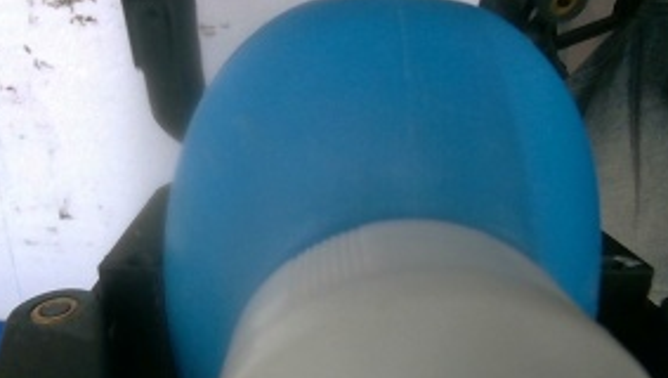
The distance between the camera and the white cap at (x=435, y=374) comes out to 2.1 inches.
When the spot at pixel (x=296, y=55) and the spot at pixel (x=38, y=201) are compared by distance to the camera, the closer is the spot at pixel (x=296, y=55).
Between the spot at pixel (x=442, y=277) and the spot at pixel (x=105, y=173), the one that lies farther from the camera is the spot at pixel (x=105, y=173).
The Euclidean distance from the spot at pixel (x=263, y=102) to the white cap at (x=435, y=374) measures 1.9 inches.
